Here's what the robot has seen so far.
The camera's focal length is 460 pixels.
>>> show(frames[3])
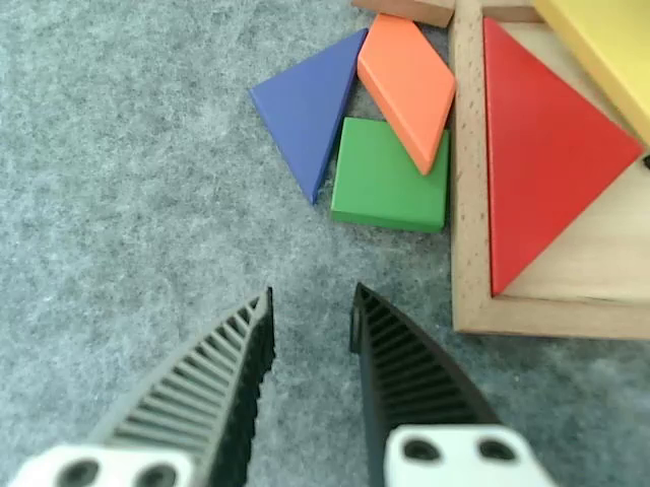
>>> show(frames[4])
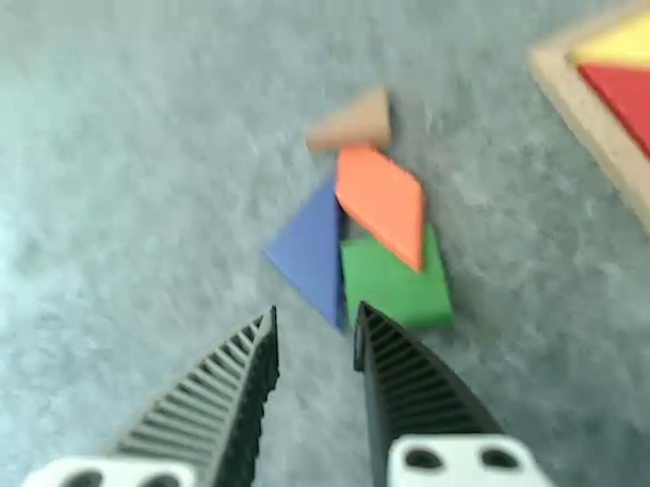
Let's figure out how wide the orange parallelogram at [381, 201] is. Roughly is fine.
27 millimeters

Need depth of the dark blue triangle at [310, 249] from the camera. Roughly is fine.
178 millimeters

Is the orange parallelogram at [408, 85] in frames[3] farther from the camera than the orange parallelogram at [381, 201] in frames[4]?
no

